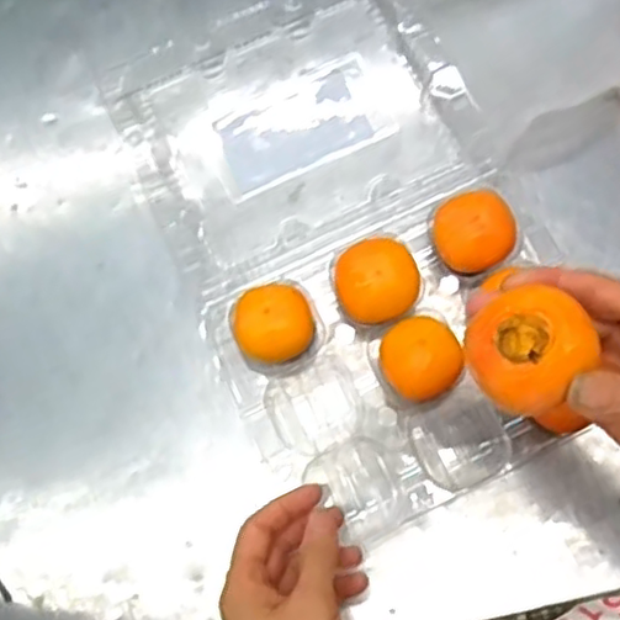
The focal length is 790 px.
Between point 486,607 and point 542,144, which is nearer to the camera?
point 486,607

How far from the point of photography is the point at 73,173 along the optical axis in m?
0.55

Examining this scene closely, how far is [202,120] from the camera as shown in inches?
21.66

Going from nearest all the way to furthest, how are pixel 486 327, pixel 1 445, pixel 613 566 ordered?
1. pixel 486 327
2. pixel 613 566
3. pixel 1 445

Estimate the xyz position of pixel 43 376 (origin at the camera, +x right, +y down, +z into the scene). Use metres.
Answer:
(-0.172, 0.043, 0.520)

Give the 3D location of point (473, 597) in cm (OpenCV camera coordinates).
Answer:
(9.8, 17.2, 47.4)

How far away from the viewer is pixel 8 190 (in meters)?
0.55

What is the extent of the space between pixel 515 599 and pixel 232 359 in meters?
0.23

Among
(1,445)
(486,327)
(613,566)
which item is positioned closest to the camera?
(486,327)

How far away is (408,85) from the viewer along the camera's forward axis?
545mm

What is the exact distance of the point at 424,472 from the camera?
491 mm

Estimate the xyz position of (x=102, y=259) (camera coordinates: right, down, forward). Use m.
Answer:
(-0.138, -0.034, 0.531)

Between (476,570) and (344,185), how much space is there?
0.855ft

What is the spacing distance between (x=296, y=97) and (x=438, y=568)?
0.33 m

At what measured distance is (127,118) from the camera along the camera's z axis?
21.58 inches

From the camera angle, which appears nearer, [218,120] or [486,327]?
[486,327]

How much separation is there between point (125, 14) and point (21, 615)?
1.344ft

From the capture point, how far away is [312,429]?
498mm

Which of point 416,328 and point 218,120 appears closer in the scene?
point 416,328

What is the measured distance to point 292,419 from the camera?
1.633 feet

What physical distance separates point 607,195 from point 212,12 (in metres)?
0.31

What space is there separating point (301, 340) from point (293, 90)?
7.38 inches

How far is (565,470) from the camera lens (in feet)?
1.59
